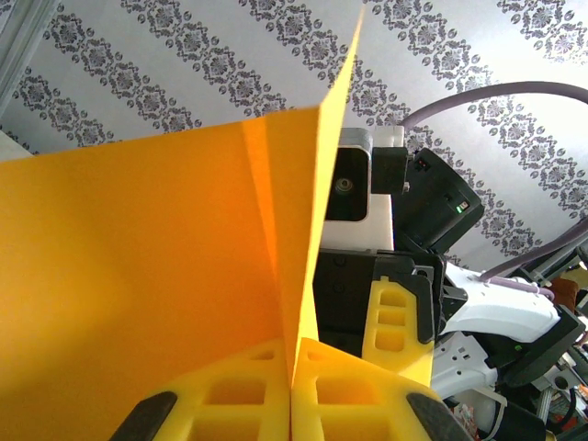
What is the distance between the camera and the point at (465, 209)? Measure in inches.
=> Close to 9.6in.
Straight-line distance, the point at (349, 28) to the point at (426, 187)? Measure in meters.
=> Straight line: 0.475m.
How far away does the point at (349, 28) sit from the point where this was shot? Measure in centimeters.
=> 60.6cm.
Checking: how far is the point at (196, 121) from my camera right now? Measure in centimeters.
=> That's 67.7cm.
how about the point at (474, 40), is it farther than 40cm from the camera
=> Yes.
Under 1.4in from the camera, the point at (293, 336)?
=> No.
